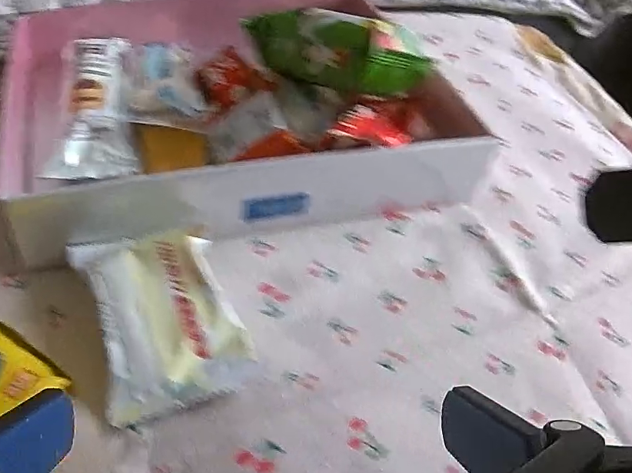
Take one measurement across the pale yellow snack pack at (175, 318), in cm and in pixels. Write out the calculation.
True size ≈ 5.4 cm
Edge pixels: (102, 336), (230, 305)
Apparent size = √((230 − 102)² + (336 − 305)²) = 132 px
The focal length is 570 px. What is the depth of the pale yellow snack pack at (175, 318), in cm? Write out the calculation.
Distance from the camera = focal length × true size / apparent size = 570 × 5.4 / 132 = 23.3 cm
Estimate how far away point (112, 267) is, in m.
0.240
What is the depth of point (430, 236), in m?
0.291
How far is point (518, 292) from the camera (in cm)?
26.9
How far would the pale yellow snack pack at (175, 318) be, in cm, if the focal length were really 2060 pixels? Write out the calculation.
Distance from the camera = focal length × true size / apparent size = 2060 × 5.4 / 132 = 84.3 cm
